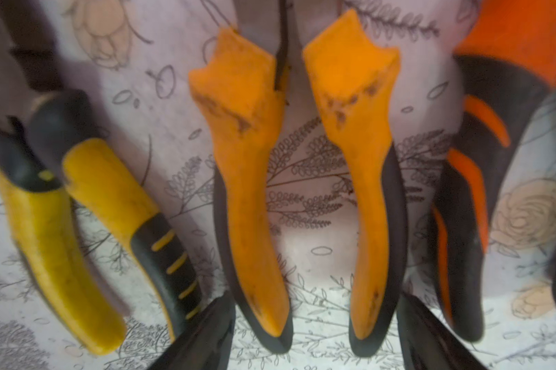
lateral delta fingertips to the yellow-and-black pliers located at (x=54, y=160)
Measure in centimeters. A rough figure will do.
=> Left: 7 centimeters.
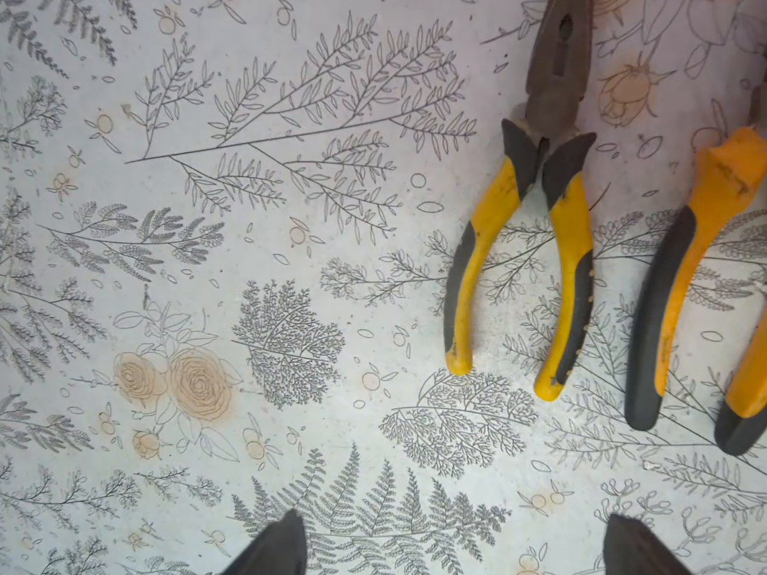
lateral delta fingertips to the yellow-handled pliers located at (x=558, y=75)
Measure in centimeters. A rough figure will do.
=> Right: 4 centimeters.
